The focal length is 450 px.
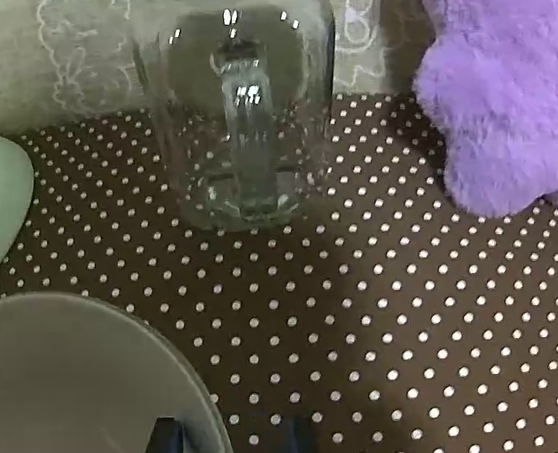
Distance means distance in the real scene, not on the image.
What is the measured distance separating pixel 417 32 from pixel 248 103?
0.186 m

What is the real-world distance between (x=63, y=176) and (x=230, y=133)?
15.0 cm

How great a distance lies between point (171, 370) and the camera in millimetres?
106

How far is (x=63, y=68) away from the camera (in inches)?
10.35

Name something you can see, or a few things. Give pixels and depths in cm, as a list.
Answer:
- purple plush toy [524, 27]: 16.3 cm

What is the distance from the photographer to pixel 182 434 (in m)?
0.101

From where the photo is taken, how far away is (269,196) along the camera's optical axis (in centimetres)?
19.1

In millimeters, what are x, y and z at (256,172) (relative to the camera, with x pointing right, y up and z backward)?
(-8, 21, -176)

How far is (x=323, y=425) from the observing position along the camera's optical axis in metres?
0.158

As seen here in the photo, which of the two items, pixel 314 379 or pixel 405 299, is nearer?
pixel 314 379

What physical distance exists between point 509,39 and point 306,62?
101 millimetres

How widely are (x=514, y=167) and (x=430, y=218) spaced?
2.08 inches

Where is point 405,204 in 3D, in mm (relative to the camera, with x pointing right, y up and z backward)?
(66, 13, -228)

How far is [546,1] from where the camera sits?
0.504 ft

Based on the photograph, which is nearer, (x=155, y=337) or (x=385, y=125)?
(x=155, y=337)

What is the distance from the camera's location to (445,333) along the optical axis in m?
0.181

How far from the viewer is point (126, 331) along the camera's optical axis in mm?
113

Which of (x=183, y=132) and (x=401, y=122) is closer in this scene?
(x=183, y=132)
